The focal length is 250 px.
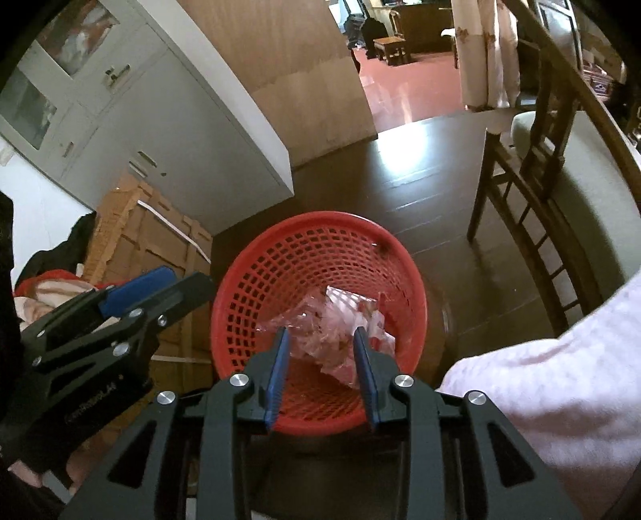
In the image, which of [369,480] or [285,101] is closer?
[369,480]

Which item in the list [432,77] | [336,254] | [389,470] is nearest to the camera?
[336,254]

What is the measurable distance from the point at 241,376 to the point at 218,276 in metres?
1.08

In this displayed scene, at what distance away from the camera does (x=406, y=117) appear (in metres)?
1.31

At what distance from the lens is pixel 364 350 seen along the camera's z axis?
0.10 metres

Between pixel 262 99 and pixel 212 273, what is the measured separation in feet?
2.95

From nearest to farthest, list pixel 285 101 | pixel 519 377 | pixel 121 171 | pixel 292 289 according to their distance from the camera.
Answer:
pixel 519 377
pixel 292 289
pixel 121 171
pixel 285 101

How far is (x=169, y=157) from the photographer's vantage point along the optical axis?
0.75 meters

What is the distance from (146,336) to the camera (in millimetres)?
80

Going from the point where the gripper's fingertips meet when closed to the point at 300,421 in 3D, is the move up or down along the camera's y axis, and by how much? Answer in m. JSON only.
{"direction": "down", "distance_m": 0.088}

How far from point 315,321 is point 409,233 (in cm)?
68.6

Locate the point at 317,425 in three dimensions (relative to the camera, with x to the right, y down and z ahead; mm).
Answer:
(-3, 122, 169)

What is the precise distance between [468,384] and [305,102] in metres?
1.32

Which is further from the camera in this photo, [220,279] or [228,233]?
[228,233]

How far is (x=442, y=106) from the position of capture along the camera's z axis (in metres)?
1.25

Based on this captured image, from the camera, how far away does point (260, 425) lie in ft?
0.21

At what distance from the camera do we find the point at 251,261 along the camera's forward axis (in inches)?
10.45

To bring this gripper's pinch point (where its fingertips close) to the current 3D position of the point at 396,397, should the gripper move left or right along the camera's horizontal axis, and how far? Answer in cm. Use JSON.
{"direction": "right", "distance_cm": 2.5}

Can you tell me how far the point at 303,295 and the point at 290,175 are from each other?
3.319ft

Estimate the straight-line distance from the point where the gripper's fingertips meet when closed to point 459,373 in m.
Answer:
0.14

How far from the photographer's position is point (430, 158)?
100.1 centimetres

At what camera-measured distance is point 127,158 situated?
2.171 feet

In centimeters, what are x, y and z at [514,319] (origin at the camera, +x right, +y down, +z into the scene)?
(58.3, 14.4, 57.0)

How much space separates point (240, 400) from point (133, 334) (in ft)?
0.17

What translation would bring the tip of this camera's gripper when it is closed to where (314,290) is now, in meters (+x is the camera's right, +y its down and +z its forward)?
(-0.011, -0.013, 0.187)

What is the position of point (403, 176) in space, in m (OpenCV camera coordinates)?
(0.365, -0.431, 1.005)

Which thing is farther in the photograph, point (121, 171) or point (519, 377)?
point (121, 171)
